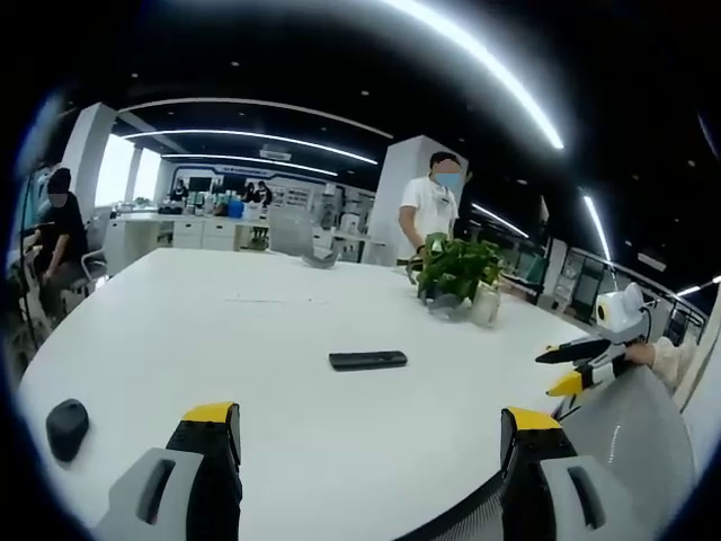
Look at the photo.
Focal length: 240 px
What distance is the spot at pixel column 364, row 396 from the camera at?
About 33.6 cm.

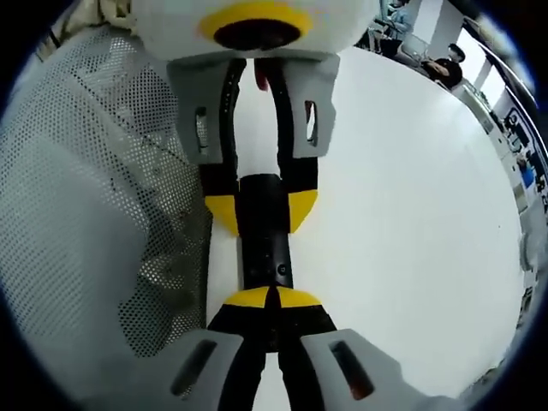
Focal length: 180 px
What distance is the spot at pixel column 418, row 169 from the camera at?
About 18.7 cm.

